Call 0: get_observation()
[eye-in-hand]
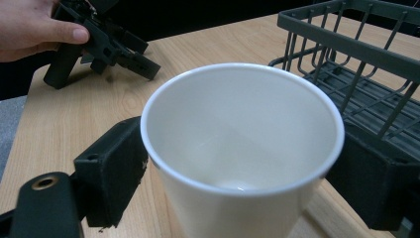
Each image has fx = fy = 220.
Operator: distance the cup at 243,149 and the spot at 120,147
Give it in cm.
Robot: 8 centimeters.
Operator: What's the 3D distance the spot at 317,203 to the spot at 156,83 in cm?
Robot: 23 centimeters.
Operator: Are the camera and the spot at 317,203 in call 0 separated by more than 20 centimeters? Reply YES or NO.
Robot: NO.
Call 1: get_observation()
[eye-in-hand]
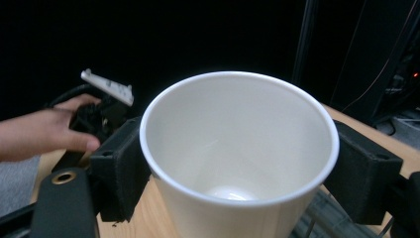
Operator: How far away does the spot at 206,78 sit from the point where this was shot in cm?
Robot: 11 centimeters.
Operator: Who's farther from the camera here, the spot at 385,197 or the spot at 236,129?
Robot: The spot at 236,129.
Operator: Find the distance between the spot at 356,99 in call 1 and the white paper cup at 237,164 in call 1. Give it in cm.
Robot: 150 centimeters.
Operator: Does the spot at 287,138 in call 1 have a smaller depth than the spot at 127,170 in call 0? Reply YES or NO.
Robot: NO.
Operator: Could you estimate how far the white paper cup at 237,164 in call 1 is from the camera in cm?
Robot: 15 centimeters.
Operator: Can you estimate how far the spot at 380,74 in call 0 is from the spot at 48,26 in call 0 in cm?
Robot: 41 centimeters.
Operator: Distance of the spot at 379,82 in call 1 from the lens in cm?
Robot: 123 centimeters.
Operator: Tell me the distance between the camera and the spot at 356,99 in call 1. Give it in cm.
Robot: 134 centimeters.
